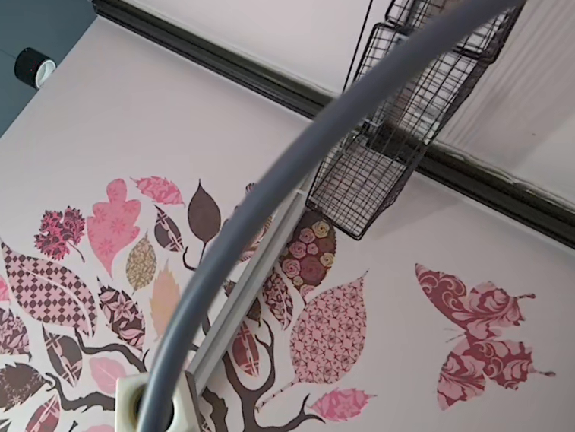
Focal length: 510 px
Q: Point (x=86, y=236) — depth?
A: 75.1 cm
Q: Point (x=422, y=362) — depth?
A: 74.4 cm
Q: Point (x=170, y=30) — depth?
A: 87.8 cm
